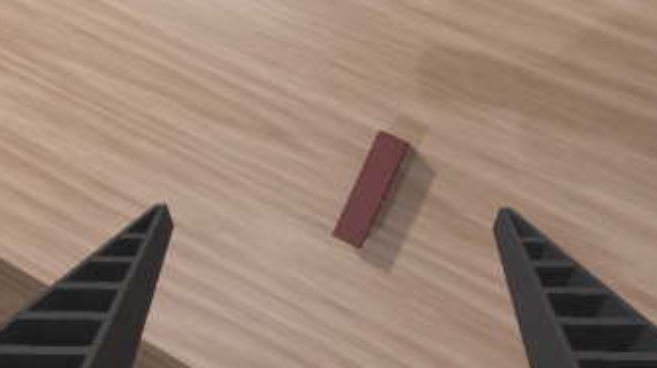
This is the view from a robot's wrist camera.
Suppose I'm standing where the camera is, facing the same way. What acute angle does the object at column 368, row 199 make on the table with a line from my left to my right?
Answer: 66°.
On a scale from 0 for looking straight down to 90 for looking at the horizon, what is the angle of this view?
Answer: 14°.
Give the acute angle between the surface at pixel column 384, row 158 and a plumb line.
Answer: 89°.
